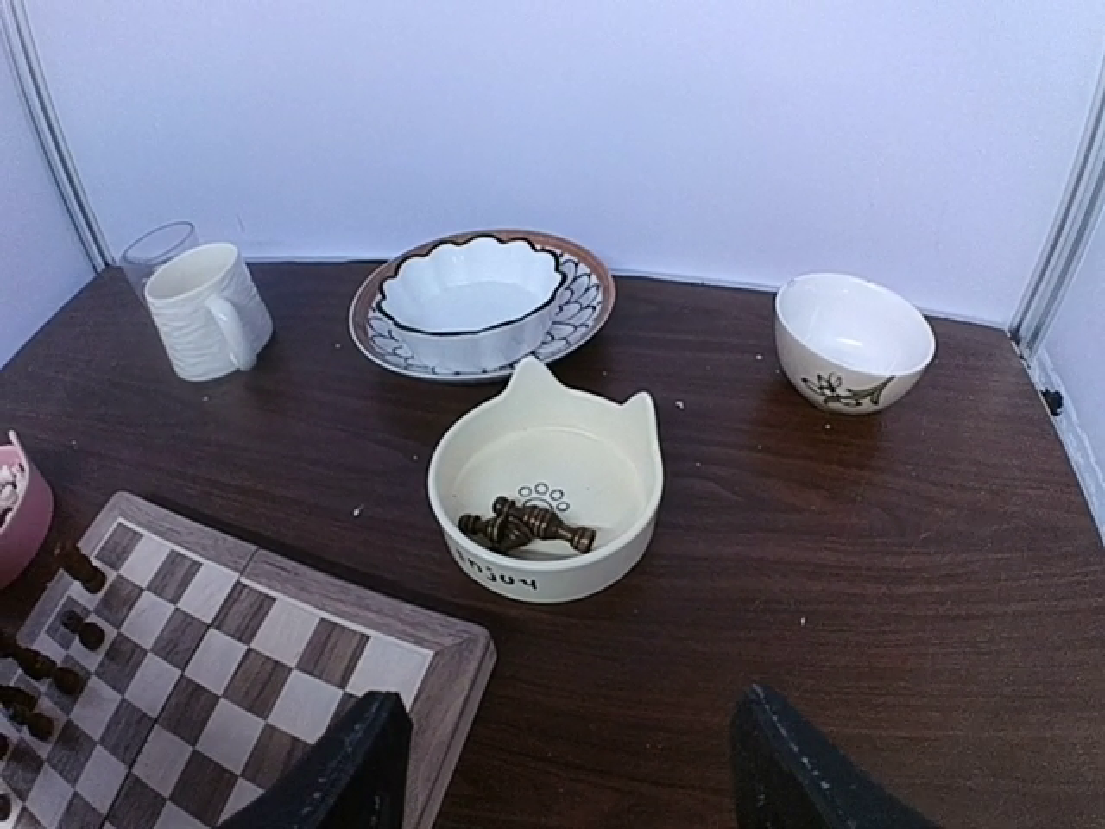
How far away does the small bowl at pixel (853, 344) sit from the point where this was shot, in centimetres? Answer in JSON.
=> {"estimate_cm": 40}
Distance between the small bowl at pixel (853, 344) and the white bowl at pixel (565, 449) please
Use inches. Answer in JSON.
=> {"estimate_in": 9}
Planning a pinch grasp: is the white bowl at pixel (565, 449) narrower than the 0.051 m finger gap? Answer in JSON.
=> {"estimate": false}
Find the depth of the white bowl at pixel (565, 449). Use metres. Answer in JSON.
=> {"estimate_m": 0.36}
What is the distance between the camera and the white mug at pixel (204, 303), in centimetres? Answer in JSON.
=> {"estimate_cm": 40}
